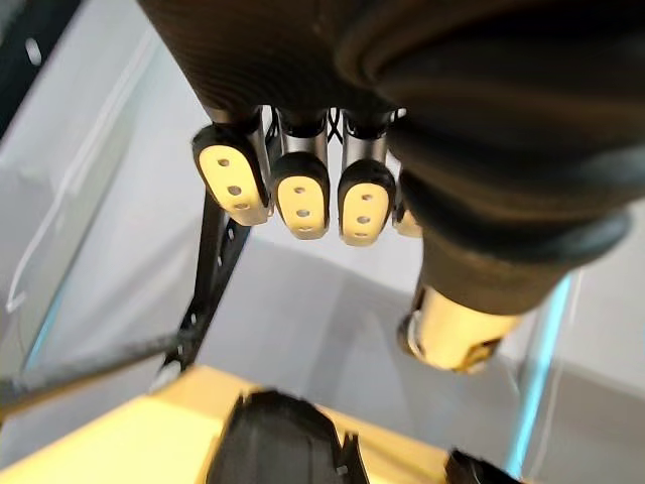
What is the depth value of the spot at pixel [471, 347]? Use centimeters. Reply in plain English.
That's 11.7 cm.

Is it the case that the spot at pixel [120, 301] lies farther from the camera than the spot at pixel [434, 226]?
Yes

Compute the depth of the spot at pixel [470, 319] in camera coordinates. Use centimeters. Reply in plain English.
Its depth is about 10.3 cm.

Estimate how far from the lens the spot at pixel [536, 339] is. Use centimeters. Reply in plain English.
It's roughly 92.2 cm from the lens.

